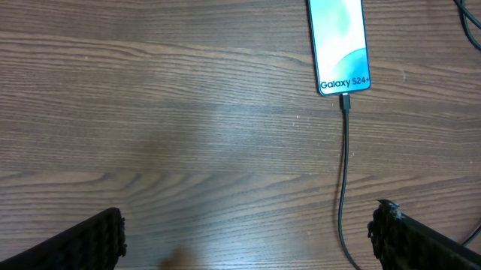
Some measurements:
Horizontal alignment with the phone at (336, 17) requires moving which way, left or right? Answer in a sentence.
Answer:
Relative to the gripper, the phone at (336, 17) is on the right.
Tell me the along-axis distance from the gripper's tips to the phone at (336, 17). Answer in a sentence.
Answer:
Along the tool axis, the phone at (336, 17) sits beyond the tool tip by 28.9 cm.
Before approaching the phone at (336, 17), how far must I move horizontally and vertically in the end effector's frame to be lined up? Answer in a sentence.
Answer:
Aligning the claw with the phone at (336, 17) in the gripper frame takes 12.7 cm to the right and 7.1 cm up.
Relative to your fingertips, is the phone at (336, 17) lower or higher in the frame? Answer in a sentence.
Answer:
In the frame, the phone at (336, 17) appears higher than the fingertips.
